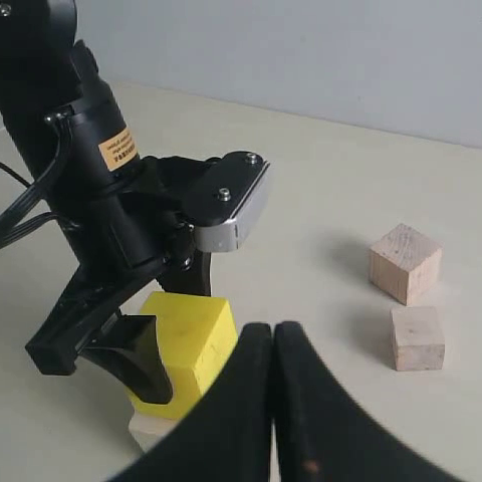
What would you say the width of the smallest tan cube at pixel column 419, row 338 is?

4.1 cm.

i need the depth for the smallest tan cube at pixel column 419, row 338

42.3 cm.

how far away is the yellow cube at pixel column 195, row 325 from the camera in this shot

35.0 cm.

